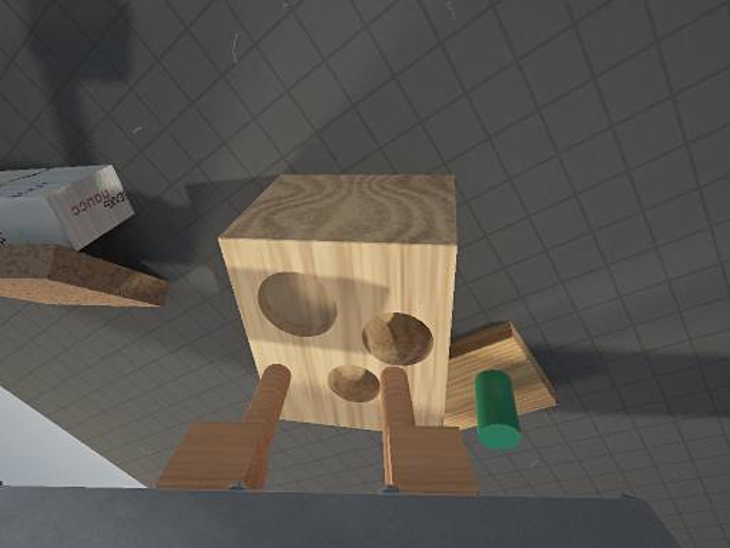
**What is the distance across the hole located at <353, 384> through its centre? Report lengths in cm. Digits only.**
2.9

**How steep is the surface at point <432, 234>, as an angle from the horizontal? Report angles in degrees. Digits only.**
90

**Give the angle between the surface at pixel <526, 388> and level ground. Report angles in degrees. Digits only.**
0

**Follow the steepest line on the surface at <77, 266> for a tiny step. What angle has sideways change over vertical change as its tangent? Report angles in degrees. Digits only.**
0

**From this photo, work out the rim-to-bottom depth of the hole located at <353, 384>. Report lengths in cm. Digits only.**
1.4

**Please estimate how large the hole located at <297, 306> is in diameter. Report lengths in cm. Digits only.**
3.8

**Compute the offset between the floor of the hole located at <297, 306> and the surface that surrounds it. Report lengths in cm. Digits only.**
0.8

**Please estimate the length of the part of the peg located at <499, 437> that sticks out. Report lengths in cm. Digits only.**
4.3

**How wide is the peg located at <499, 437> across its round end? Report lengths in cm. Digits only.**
2.5

